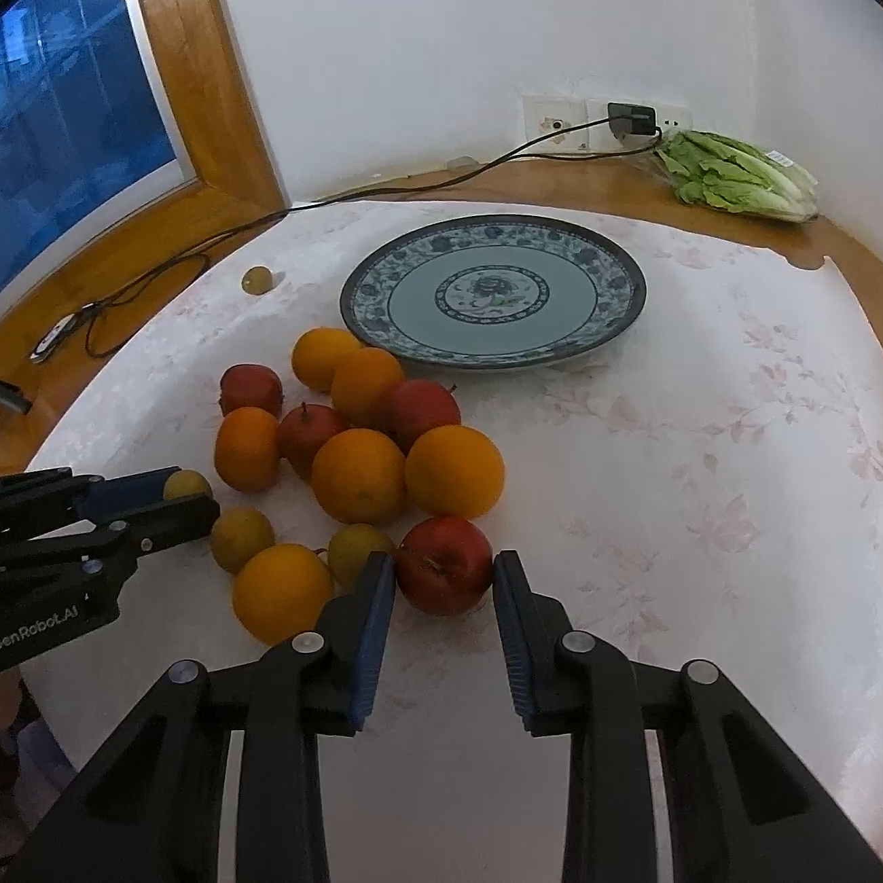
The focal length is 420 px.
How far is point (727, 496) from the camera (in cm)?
13.8
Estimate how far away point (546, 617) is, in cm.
8.5
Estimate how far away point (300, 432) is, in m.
0.156
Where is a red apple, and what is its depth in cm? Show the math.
Position in the image: (443, 564)
Edge pixels: (439, 516), (447, 616)
Size in the image = √((447 - 439)² + (616 - 516)²) = 100 px
Actual size ≈ 3.0 cm
Distance = focal length × actual size / size in the image = 420 × 3.0 / 100 = 12.6 cm
